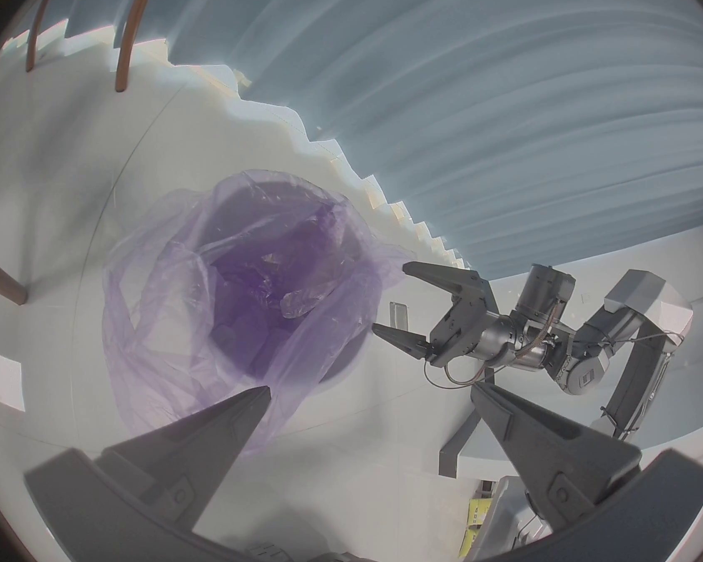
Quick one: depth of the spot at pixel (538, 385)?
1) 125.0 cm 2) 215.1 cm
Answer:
1)
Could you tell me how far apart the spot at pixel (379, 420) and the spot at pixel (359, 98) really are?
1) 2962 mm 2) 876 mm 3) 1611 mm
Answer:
2)
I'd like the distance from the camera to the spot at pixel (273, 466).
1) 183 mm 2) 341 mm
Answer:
2)
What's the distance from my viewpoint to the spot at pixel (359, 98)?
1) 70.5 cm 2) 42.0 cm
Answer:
2)
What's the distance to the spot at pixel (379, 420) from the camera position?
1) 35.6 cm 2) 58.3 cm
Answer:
2)
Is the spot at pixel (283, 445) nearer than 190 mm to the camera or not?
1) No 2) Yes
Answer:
1)
